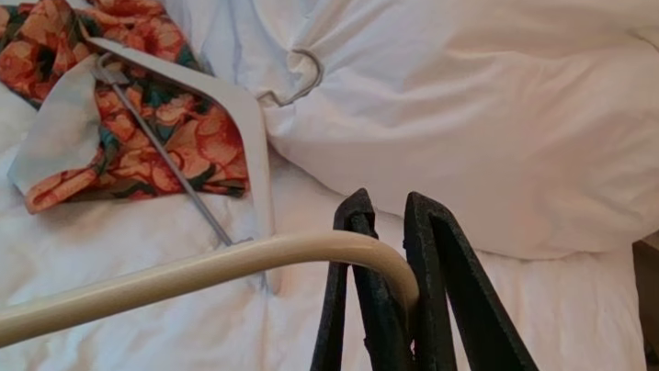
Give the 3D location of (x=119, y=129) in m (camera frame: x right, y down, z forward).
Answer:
(-0.250, -0.065, 0.725)

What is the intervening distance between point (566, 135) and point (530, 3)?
177 millimetres

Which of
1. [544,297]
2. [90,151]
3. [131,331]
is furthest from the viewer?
[544,297]

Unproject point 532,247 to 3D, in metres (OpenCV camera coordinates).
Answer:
(0.300, 0.092, 0.862)

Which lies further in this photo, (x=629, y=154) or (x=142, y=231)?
(x=629, y=154)

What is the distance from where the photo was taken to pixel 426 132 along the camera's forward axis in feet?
2.439

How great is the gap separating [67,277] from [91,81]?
290 millimetres

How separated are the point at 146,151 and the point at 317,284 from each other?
0.262 meters

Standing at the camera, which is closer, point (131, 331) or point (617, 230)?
point (131, 331)

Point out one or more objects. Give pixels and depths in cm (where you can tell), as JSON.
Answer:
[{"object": "cream hanger", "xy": [154, 279]}, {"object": "pillow", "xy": [496, 67], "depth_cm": 75.2}, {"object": "thicker white hanger", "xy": [241, 107]}]

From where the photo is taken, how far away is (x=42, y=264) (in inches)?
23.05

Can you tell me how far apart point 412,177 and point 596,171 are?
0.281 metres

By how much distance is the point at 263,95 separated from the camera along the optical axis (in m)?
0.777

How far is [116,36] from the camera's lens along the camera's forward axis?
2.787 feet

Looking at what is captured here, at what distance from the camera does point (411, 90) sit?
74.6cm

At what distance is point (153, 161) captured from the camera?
72.8 centimetres

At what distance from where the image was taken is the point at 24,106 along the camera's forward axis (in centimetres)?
74.1

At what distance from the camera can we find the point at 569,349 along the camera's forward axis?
0.759 meters
